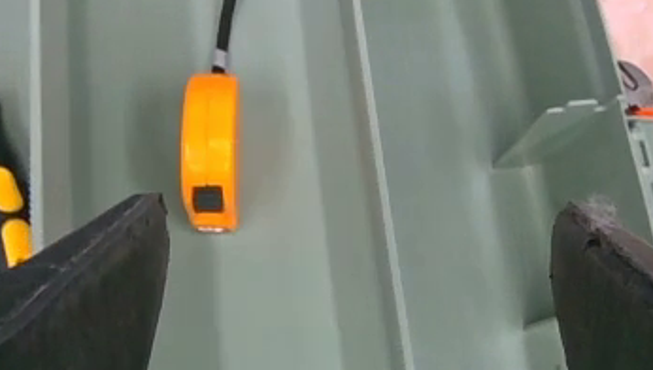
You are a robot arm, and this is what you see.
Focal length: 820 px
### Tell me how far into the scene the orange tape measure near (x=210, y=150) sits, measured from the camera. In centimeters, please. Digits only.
32.0

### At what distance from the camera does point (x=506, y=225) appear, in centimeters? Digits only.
50.2

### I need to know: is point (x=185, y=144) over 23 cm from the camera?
Yes

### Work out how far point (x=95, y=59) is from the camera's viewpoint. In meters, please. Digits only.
0.380

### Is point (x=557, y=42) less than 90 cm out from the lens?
Yes

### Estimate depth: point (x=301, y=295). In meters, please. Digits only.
0.357

